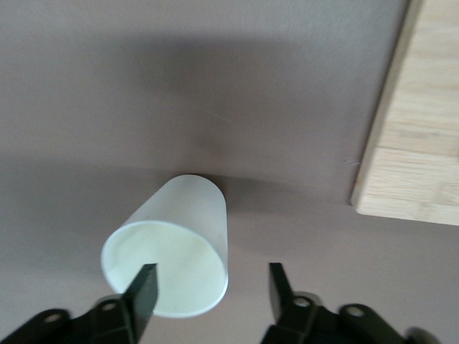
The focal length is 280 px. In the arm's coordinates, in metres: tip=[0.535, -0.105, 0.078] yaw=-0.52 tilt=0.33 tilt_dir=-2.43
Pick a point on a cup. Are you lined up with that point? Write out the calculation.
Cup: pixel (190, 281)
Going straight down, the gripper lands at: (227, 206)
Error right in the picture ≈ -0.019 m
Error up in the picture ≈ -0.021 m
Picture right, in the arm's axes = (cos(yaw), sin(yaw)) = (cos(-0.52), sin(-0.52)) = (0.868, -0.497)
Picture up, in the arm's axes = (-sin(yaw), cos(yaw)) = (0.497, 0.868)
Move = error right · picture right + error up · picture up = -0.019 · (0.868, -0.497) + (-0.021) · (0.497, 0.868) = (-0.027, -0.009) m
Goal = tip + move = (0.535, -0.105) + (-0.027, -0.009) = (0.508, -0.114) m
Length of the move = √((-0.027)² + (-0.009)²) = 0.028 m
Lined up (within 0.02 m)? 0.028 ≥ 0.02, so no
